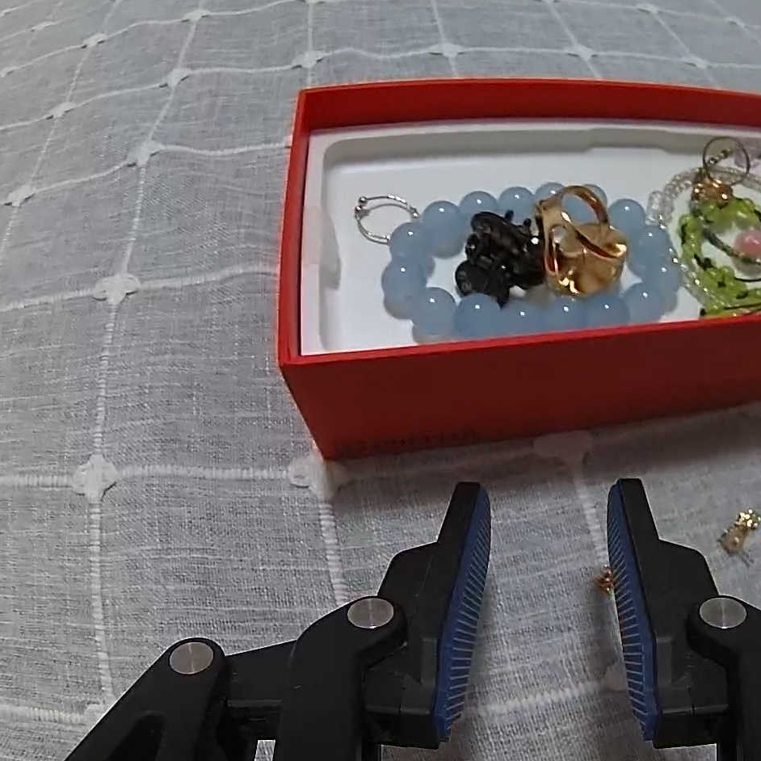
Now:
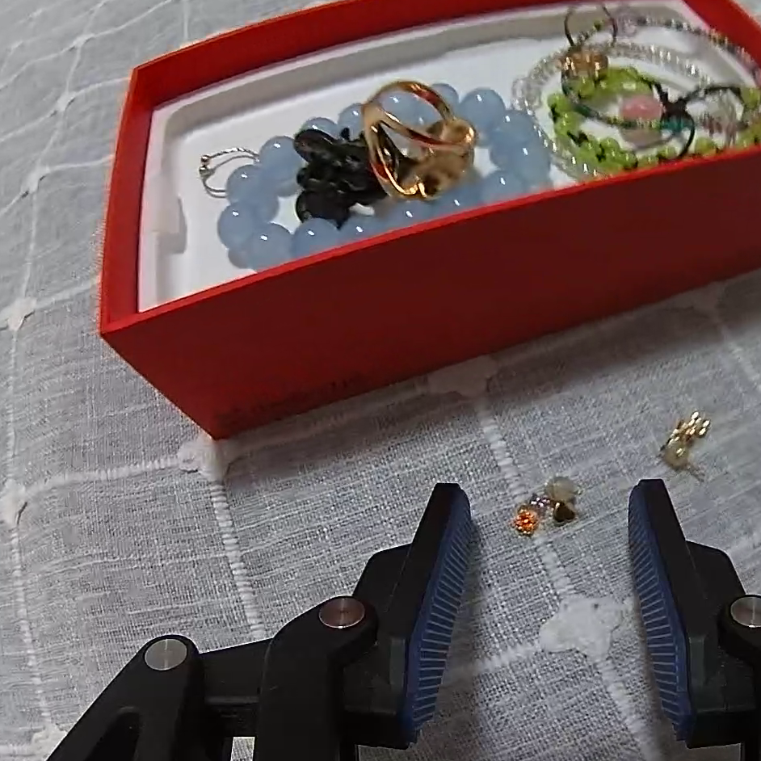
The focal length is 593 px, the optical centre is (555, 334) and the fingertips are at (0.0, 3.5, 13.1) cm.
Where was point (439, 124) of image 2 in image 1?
[594, 228]
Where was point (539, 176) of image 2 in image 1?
[671, 293]
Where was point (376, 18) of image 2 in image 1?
[533, 102]
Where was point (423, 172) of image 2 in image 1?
[573, 268]
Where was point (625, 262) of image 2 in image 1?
[723, 377]
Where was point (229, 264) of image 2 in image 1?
[385, 312]
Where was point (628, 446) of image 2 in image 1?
[695, 529]
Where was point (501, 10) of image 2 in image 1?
[643, 119]
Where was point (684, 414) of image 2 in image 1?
[742, 509]
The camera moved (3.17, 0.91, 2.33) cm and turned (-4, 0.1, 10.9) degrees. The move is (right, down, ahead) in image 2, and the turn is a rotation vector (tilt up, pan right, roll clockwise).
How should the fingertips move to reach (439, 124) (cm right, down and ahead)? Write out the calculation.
Same point in image 1: (594, 228)
Lens distortion: small
With the camera's turn undone = (594, 228) rotated by (4, -0.1, -10.9) degrees = (569, 179)
Parallax in x = 569 − 439 = 130 px
Pixels from centre = 569 − 555 = 14 px
Depth = (focal length × move right − pixels from centre × move ahead) / parallax = (593 × 3.17 − 14 × 2.33) / 130 = (1879.81 − 32.62) / 130 = 1847.19 / 130 = 14.2 cm
Right of the camera ≈ -3.0 cm
Down from the camera ≈ -5.3 cm
Offset = (right, down, depth) − fingertips = (-3.0, -5.3, 14.2) − (0.0, 3.5, 13.1) = (-3.0, -8.8, 1.1) cm
Between the fingers? no
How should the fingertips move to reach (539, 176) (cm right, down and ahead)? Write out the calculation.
Same point in image 1: (671, 293)
Lens distortion: small
With the camera's turn undone = (671, 293) rotated by (4, -0.1, -10.9) degrees = (657, 230)
Parallax in x = 657 − 539 = 118 px
Pixels from centre = 657 − 555 = 102 px
Depth = (focal length × move right − pixels from centre × move ahead) / parallax = (593 × 3.17 − 102 × 2.33) / 118 = (1879.81 − 237.66) / 118 = 1642.15 / 118 = 13.9 cm
Right of the camera = (x − centre x) × depth / focal length = (539 − 555) × 13.9 / 593 = -0.4 cm
Down from the camera = (y − centre y) × depth / focal length = (176 − 334) × 13.9 / 593 = -3.7 cm
Offset = (right, down, depth) − fingertips = (-0.4, -3.7, 13.9) − (0.0, 3.5, 13.1) = (-0.4, -7.2, 0.8) cm
Between the fingers? no
